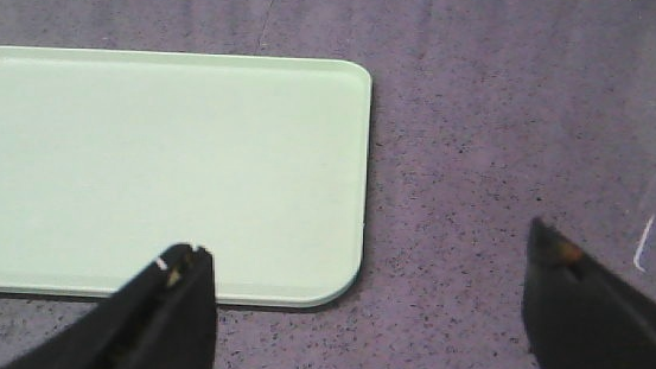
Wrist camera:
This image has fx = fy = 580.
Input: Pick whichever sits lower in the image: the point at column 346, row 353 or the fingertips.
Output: the point at column 346, row 353
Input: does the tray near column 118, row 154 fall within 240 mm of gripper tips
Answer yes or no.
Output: no
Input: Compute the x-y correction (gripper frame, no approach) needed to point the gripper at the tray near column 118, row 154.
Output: 182 mm to the left, 108 mm down
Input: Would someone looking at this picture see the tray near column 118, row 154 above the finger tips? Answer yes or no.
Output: yes
